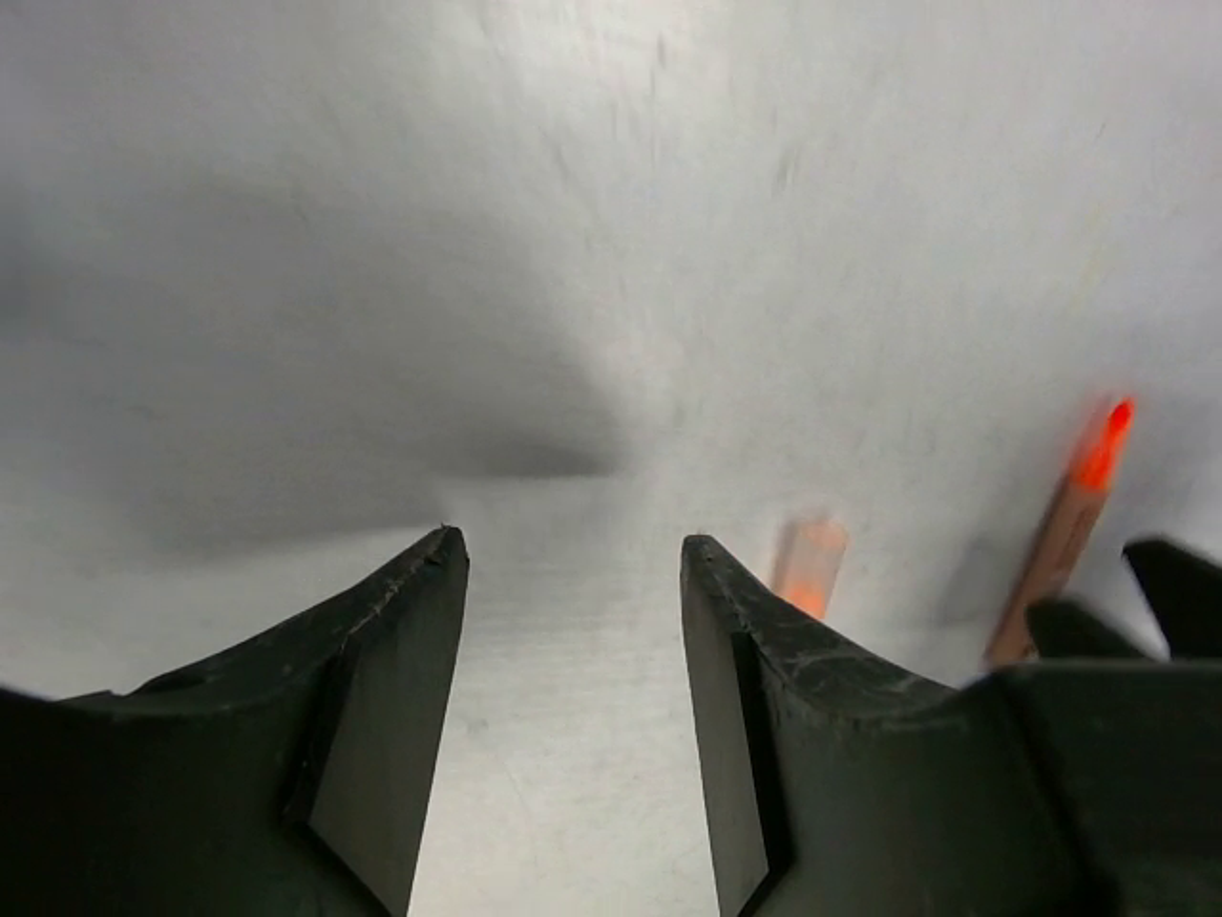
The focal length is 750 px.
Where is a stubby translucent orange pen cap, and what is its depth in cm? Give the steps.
Pixel: (1100, 453)
Edge pixels: (1088, 488), (1117, 403)
Apparent size = sqrt((1117 - 1088)^2 + (488 - 403)^2) = 90 px
Real size: about 2.4 cm
Distance = focal length * real size / apparent size = 750 * 2.4 / 90 = 20.0 cm
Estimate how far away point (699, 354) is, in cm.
15.6
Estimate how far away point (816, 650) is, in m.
0.09
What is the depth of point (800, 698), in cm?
6.7
